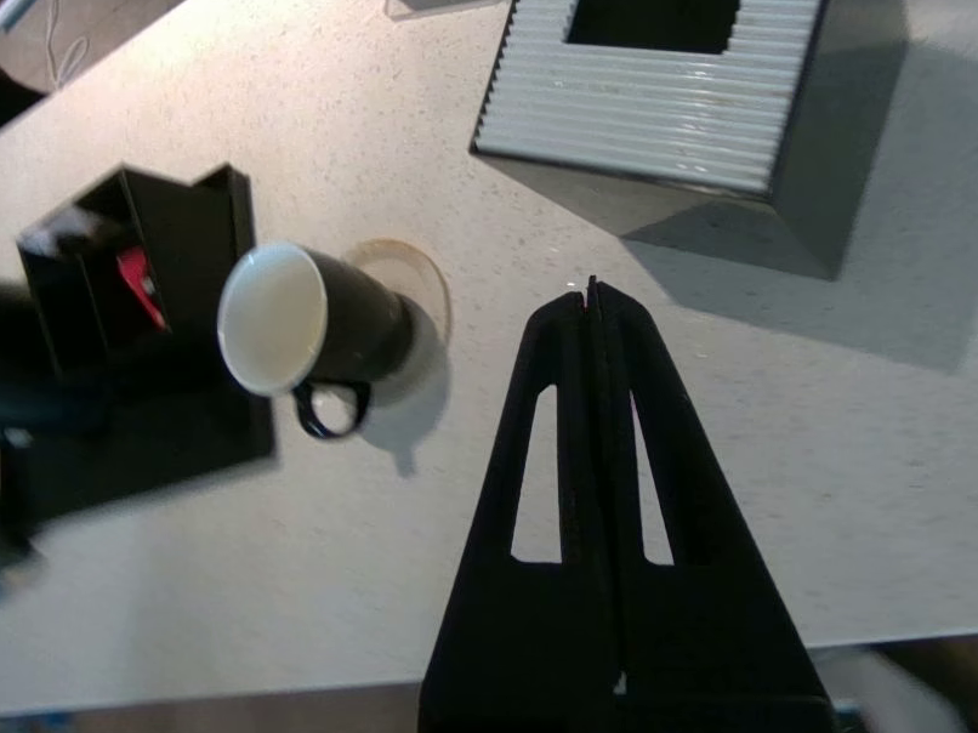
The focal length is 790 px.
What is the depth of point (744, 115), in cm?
27.1
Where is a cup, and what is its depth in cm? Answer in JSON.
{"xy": [312, 319], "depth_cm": 47.5}
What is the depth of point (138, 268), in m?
0.581
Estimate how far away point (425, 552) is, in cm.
50.1
